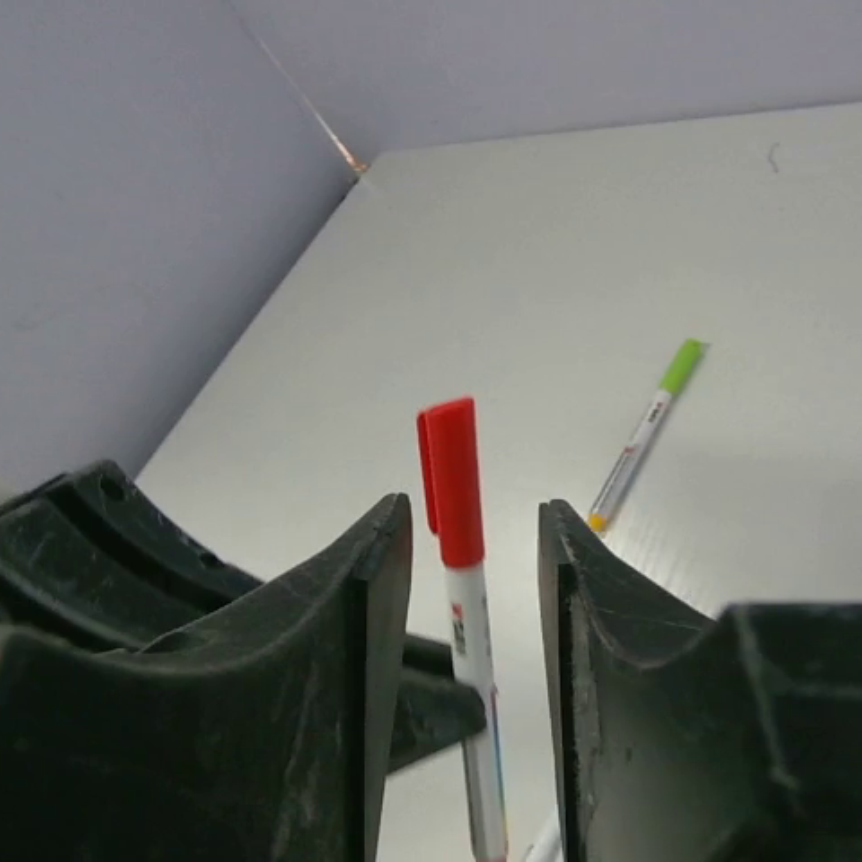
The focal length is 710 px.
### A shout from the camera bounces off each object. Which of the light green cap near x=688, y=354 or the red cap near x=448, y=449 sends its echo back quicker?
the red cap

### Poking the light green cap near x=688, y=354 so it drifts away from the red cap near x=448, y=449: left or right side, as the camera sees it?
left

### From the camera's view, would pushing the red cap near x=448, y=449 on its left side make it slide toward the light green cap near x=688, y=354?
yes

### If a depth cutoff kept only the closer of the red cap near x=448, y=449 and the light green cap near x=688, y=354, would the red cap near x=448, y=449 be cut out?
no

